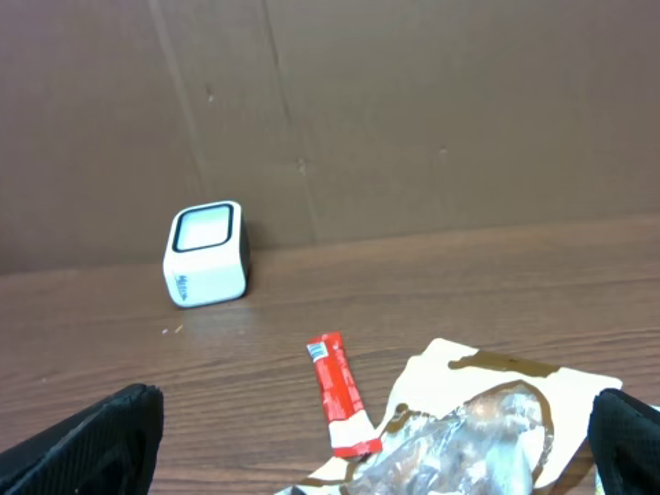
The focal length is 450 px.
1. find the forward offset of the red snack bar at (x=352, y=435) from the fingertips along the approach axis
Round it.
About 6in.
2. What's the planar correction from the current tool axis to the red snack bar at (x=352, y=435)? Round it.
Left 1in, then down 7in.
